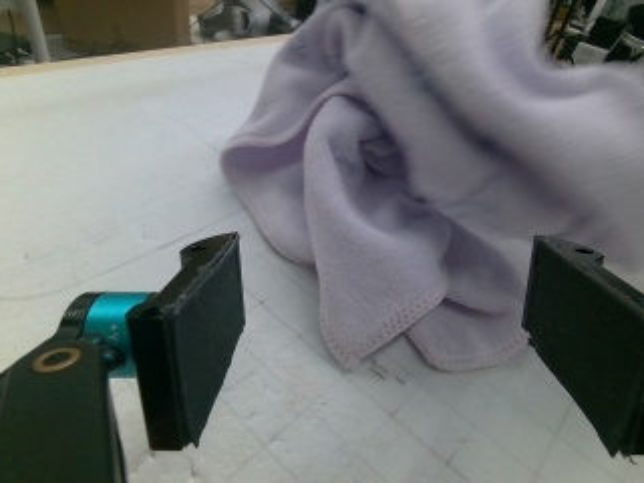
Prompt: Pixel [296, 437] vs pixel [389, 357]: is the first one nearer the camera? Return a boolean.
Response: true

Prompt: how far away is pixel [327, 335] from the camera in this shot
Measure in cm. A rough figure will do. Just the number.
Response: 17

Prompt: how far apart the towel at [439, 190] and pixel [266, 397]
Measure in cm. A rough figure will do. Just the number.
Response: 10

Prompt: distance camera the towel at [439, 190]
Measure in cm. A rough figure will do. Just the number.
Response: 17

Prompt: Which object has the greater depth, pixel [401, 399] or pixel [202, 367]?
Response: pixel [401, 399]

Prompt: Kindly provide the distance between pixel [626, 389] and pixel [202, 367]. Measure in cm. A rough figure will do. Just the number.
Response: 7

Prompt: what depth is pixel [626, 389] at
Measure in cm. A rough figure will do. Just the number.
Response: 7

